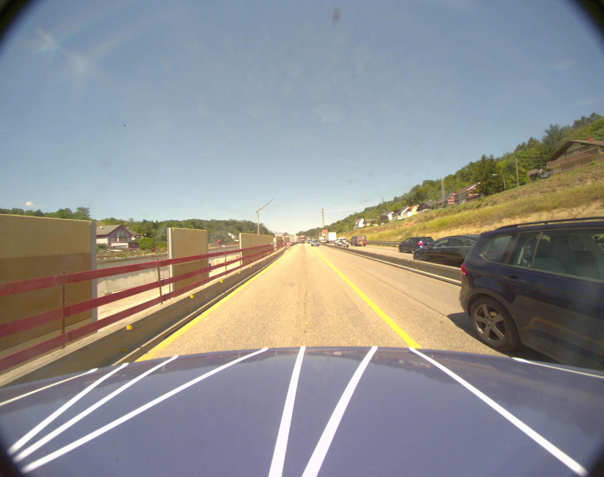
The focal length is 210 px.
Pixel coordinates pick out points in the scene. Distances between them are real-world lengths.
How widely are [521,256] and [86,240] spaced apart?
40.7 ft

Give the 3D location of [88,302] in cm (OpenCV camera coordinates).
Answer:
(-825, 235, 815)

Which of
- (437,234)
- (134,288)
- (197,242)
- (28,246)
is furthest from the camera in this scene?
(134,288)

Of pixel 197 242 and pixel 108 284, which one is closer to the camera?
pixel 108 284

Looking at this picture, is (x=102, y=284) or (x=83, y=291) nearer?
(x=83, y=291)

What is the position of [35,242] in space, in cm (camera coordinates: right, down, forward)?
(-842, 4, 667)

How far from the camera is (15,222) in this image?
6.24 meters

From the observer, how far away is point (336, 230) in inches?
2903

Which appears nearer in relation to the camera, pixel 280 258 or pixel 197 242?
pixel 197 242

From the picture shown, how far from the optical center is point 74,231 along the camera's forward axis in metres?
7.80

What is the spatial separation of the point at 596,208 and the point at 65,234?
2960 centimetres

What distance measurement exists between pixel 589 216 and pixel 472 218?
11.1 meters

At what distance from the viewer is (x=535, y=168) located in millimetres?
62419

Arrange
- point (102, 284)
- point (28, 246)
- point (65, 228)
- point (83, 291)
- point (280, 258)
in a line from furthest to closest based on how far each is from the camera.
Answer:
point (280, 258)
point (65, 228)
point (28, 246)
point (102, 284)
point (83, 291)

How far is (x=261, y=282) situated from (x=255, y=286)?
23.5 inches

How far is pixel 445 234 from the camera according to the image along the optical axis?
2731cm

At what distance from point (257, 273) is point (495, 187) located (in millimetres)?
77476

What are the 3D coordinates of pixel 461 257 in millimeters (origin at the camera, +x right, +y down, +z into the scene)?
(2576, 277, 3462)

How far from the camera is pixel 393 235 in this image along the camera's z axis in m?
42.6

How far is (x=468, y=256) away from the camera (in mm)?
3347

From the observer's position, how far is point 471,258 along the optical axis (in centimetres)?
337

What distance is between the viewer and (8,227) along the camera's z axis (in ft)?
19.9

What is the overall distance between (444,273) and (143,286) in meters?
44.6
